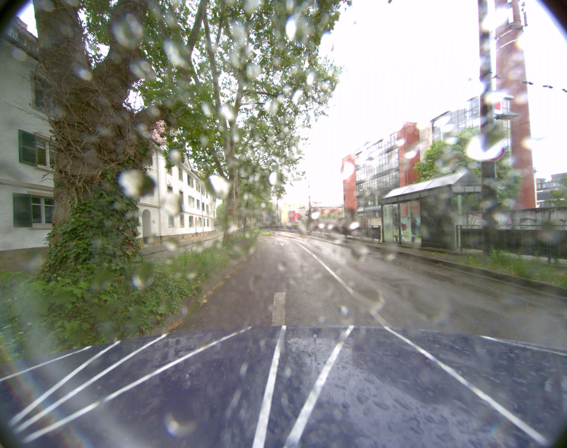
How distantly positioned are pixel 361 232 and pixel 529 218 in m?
9.67

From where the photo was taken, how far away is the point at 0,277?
7739 mm

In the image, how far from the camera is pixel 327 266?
7621 mm

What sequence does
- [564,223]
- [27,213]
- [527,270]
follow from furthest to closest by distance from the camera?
[564,223] > [27,213] > [527,270]

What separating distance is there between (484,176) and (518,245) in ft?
74.2

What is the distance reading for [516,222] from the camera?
12.8 meters

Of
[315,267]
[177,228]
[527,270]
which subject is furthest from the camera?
[177,228]

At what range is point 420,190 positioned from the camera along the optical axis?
31.4ft

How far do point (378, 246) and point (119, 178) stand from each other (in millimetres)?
12048

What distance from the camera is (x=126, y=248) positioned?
337 cm

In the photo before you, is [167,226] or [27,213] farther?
[167,226]

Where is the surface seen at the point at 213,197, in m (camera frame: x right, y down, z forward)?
(-17.99, -7.32, 50.37)

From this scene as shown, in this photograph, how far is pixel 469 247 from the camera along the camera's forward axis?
7.03 metres

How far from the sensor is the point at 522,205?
28253 mm

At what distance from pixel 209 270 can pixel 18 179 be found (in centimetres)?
1120

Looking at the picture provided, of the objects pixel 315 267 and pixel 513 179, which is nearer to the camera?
pixel 315 267

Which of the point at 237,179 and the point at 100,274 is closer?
the point at 100,274

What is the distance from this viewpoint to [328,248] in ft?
42.6

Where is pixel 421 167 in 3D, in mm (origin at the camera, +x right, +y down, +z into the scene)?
(18806, -8017, 27321)

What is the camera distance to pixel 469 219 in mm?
7728

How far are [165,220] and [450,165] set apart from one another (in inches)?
1320

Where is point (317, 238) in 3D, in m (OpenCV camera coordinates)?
(3.62, 1.31, 21.64)

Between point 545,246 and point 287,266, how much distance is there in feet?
24.0
